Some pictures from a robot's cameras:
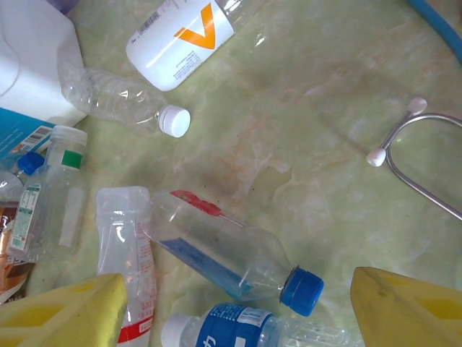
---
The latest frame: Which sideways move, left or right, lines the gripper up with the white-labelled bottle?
Left
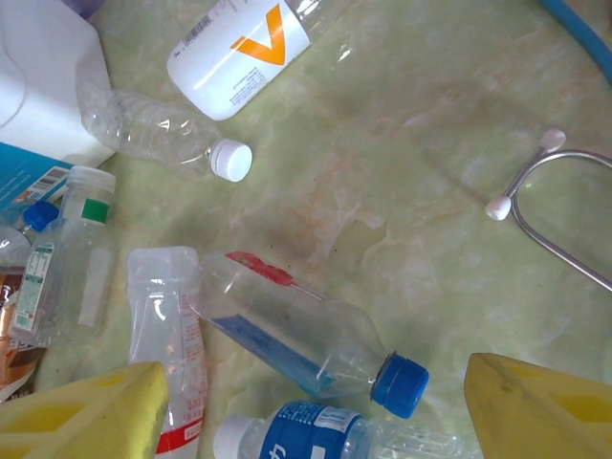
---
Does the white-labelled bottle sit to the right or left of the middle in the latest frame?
Left
